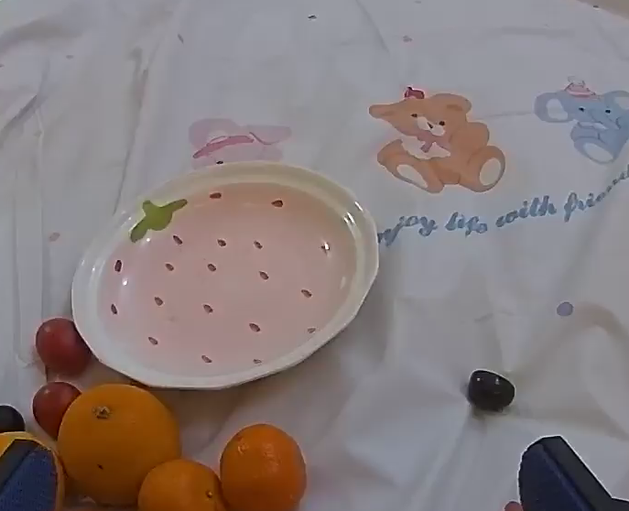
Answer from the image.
Of point (360, 347) and point (28, 31), which one is farther from the camera?
A) point (28, 31)
B) point (360, 347)
Answer: A
Point (352, 282) and point (64, 416): which of them is farther from the lens?
A) point (352, 282)
B) point (64, 416)
Answer: A
More than 20 centimetres between the camera and point (344, 369)?
A) No
B) Yes
Answer: B
